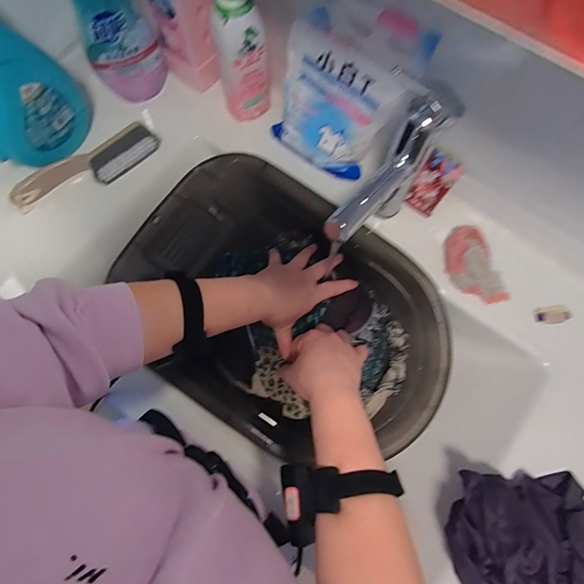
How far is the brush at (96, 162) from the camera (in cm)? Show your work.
Edges: (15, 206), (156, 136)
Actual size across the view: about 22.9 cm
Size in the image = sqrt((156 - 15)^2 + (206 - 136)^2) = 157 px
Focal length: about 370 px
Depth = focal length * actual size / size in the image = 370 * 22.9 / 157 = 54.0 cm
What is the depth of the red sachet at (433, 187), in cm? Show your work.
Edges: (452, 157), (414, 210)
Actual size across the view: about 8.9 cm
Size in the image = sqrt((452 - 414)^2 + (210 - 157)^2) = 65 px
Depth = focal length * actual size / size in the image = 370 * 8.9 / 65 = 50.7 cm
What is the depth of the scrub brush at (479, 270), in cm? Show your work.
Edges: (456, 226), (488, 304)
Actual size across the view: about 11.2 cm
Size in the image = sqrt((488 - 456)^2 + (304 - 226)^2) = 84 px
Depth = focal length * actual size / size in the image = 370 * 11.2 / 84 = 49.3 cm
